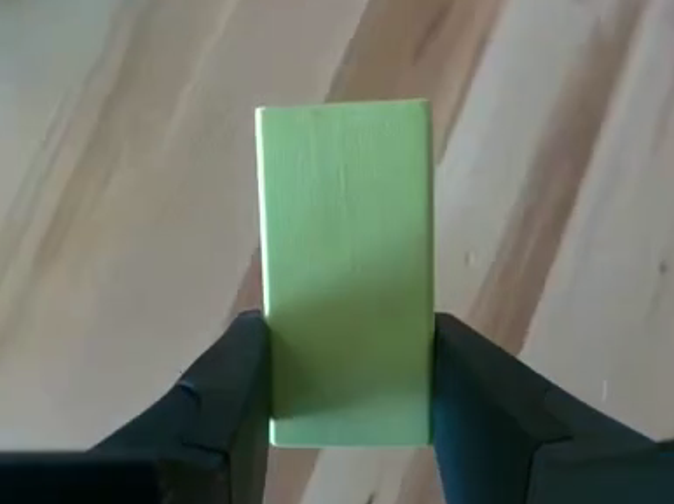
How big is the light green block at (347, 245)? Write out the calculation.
True span ~ 5.7 cm
Edges: (342, 103), (355, 445)
Apparent span = sqrt((355 - 342)**2 + (445 - 103)**2) = 342 px
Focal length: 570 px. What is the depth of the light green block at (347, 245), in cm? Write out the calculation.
Distance from the camera = focal length * true span / apparent span = 570 * 5.7 / 342 = 9.5 cm
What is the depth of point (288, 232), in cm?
9.3
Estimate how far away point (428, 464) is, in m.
0.168
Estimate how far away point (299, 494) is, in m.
0.169
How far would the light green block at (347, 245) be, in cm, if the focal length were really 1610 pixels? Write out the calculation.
Distance from the camera = focal length * true span / apparent span = 1610 * 5.7 / 342 = 26.8 cm
